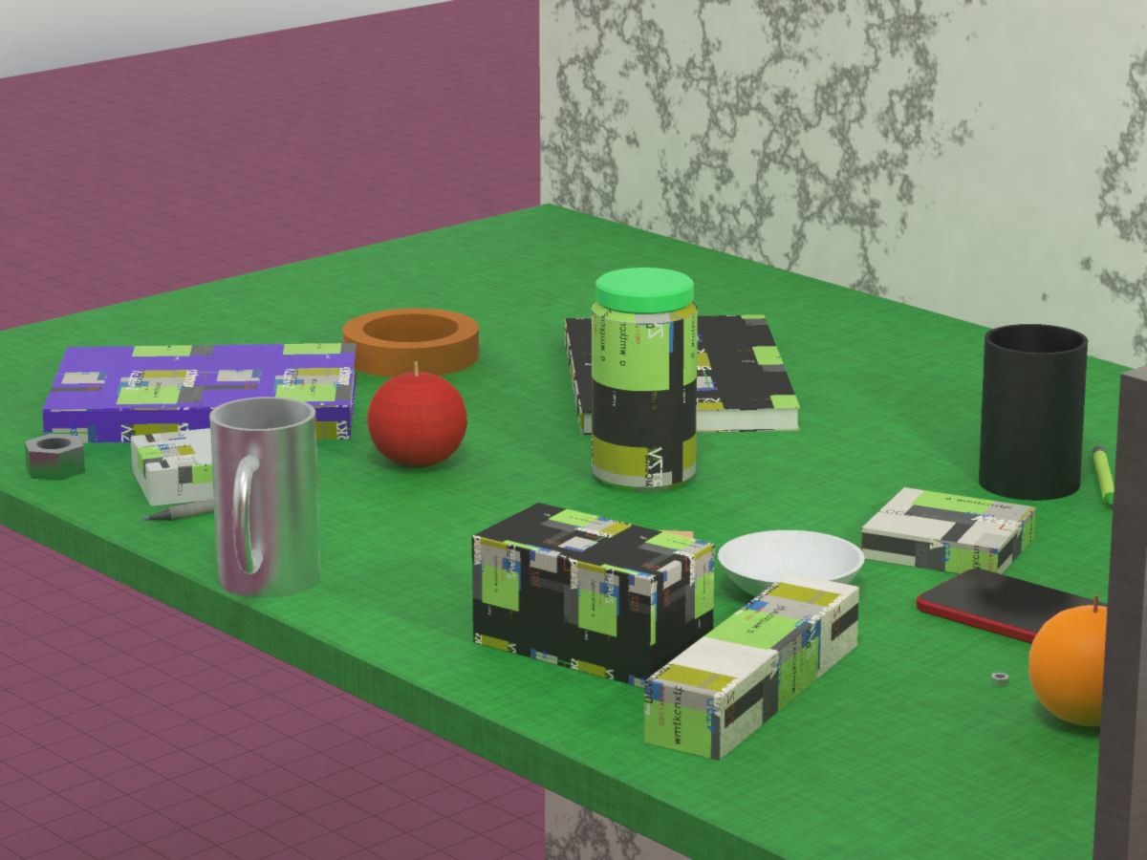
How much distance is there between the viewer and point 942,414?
7.544 ft

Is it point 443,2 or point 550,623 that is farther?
point 443,2

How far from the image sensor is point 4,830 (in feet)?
11.020

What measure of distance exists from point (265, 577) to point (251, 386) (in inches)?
14.01

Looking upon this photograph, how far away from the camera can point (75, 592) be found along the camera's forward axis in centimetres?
401.3

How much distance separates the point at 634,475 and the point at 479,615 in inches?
11.16

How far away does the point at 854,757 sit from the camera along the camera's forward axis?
1732mm

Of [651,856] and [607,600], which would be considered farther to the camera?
[651,856]

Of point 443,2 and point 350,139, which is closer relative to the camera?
point 350,139

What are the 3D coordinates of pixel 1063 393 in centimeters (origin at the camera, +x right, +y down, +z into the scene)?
(33.5, -2.5, 210.2)

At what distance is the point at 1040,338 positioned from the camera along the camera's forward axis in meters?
2.155

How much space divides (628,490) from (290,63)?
16.598ft

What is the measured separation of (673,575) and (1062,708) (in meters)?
0.240

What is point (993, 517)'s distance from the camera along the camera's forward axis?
202.8 centimetres

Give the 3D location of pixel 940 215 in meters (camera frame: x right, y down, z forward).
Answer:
(0.300, -0.176, 2.520)

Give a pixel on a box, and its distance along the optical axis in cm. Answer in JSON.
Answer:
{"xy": [750, 666], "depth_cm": 175.4}

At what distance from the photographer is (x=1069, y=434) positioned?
2115 millimetres

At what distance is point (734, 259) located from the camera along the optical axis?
8.863 ft
